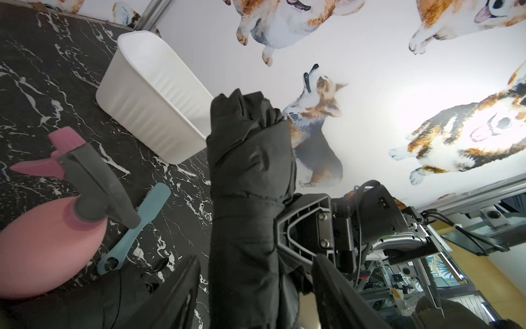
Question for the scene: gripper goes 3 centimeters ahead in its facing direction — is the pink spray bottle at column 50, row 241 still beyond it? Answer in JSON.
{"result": true}
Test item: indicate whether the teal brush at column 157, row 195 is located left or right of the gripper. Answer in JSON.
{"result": "left"}
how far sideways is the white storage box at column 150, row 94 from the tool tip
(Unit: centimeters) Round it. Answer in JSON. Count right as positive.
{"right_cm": -19}
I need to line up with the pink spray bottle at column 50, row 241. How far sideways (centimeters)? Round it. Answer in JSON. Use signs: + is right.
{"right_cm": -18}
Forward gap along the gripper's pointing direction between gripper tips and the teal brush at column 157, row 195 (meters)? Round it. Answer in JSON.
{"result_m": 0.23}
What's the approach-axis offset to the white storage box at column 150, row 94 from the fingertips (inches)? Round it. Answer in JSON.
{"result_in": 11}
